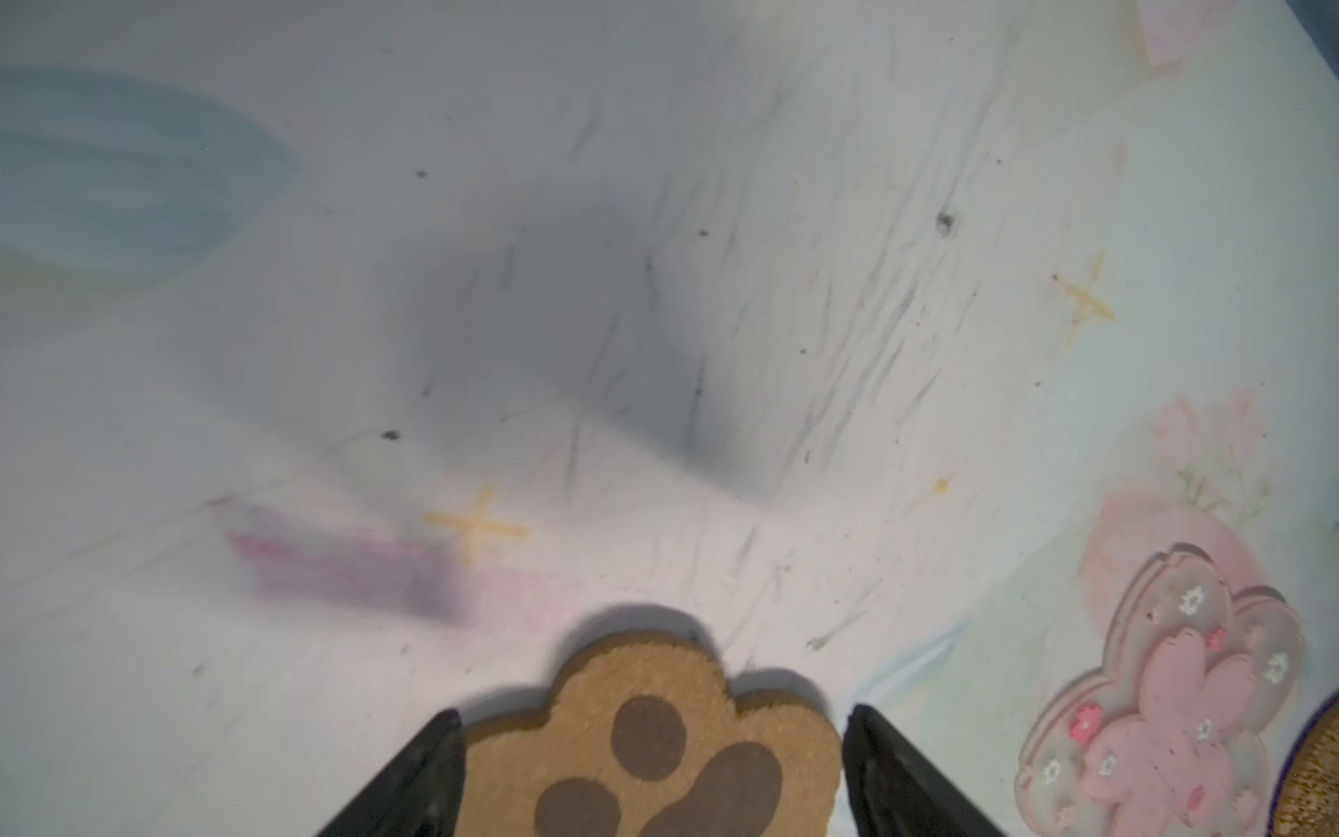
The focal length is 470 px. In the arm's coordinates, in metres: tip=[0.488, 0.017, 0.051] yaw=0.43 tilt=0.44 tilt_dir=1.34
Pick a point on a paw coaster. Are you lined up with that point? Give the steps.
Paw coaster: pixel (652, 730)
Going straight down, the gripper lands at: (626, 635)
Offset right in the image ≈ 0.008 m
Offset up in the image ≈ -0.027 m
Image right, in the arm's axes = (cos(yaw), sin(yaw)) = (cos(0.43), sin(0.43)) = (0.909, 0.417)
Image up, in the arm's axes = (-sin(yaw), cos(yaw)) = (-0.417, 0.909)
Move = offset right × image right + offset up × image up = 0.008 × (0.909, 0.417) + (-0.027) × (-0.417, 0.909) = (0.019, -0.021) m
New position = tip + move = (0.488, 0.017) + (0.019, -0.021) = (0.507, -0.004) m
Length of the move = √(0.019² + (-0.021)²) = 0.028 m
Lined up (within 0.02 m)? 0.028 ≥ 0.02, so no
